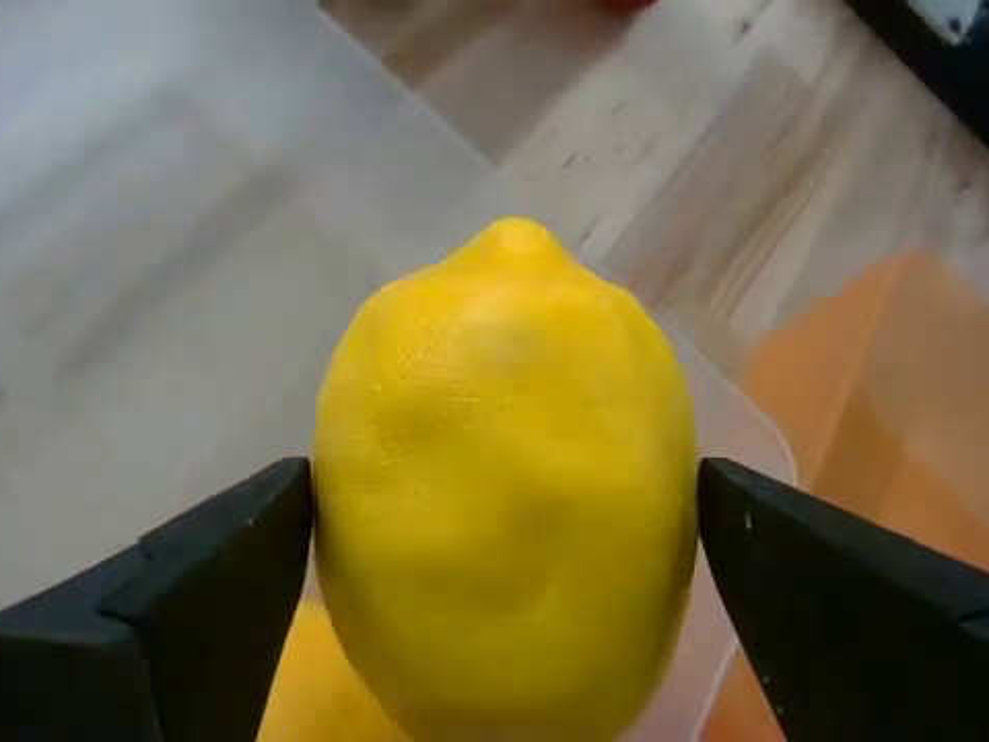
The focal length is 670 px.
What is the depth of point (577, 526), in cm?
9.0
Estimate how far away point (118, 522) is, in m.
0.179
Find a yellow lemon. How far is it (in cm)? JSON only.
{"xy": [505, 475], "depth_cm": 8.9}
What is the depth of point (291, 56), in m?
0.243
